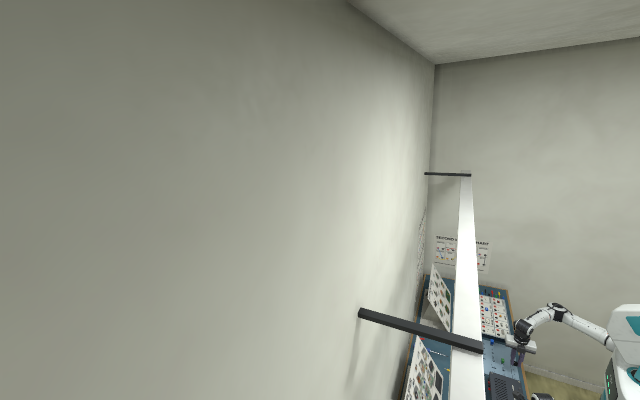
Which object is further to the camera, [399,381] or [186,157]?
[399,381]

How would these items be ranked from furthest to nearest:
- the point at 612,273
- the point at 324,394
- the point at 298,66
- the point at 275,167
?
the point at 612,273
the point at 324,394
the point at 298,66
the point at 275,167

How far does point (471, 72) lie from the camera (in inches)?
68.01

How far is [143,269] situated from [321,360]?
0.420 meters

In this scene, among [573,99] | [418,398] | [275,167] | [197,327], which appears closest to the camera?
[197,327]

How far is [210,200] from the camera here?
0.241 metres

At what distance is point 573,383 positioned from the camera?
6.985 feet

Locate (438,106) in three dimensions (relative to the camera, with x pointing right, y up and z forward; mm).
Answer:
(847, 668, 1881)

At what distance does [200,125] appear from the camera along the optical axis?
0.226 meters

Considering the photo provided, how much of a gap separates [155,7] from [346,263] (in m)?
0.509

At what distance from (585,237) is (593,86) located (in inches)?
37.84

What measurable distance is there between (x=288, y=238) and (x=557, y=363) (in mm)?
2951

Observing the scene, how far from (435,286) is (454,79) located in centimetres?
145.5

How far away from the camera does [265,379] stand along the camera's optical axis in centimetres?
34.3

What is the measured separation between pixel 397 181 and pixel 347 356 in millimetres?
621

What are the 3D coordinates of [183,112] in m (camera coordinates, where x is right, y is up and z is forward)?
(-0.109, 0.070, 0.211)

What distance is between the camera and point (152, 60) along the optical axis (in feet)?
0.613

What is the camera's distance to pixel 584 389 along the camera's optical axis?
2102 mm

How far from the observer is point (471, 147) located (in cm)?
187.8

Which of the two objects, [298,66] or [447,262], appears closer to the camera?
[298,66]

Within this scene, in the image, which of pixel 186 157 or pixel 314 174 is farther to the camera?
pixel 314 174

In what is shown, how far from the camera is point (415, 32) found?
0.765 m

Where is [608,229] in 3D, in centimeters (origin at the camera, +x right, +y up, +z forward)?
(185.6, -19.0, 169.3)
